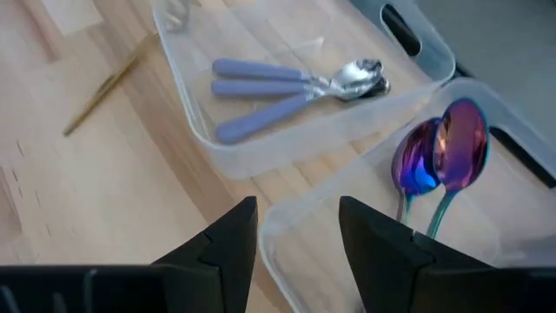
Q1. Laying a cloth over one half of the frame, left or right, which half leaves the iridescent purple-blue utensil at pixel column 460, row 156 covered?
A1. right

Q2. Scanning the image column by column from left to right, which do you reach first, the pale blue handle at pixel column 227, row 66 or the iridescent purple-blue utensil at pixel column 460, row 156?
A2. the pale blue handle

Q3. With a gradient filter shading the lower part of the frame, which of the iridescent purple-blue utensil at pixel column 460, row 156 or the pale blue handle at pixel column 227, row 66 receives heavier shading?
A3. the iridescent purple-blue utensil

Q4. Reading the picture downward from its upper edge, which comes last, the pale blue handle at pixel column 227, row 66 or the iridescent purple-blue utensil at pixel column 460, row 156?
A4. the iridescent purple-blue utensil

